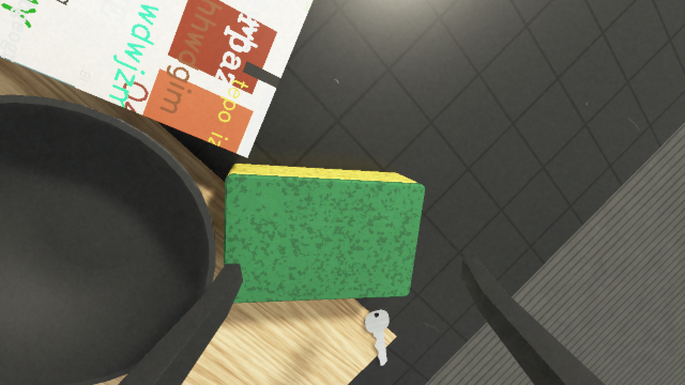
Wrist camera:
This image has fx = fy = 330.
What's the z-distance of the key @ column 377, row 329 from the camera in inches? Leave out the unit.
9.8

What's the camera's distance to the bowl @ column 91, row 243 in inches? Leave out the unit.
7.4

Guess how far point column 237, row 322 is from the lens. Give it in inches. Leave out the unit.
8.9

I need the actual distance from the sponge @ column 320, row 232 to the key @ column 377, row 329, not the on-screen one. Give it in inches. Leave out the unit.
4.4

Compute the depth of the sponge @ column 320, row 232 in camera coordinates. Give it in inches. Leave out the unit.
7.1

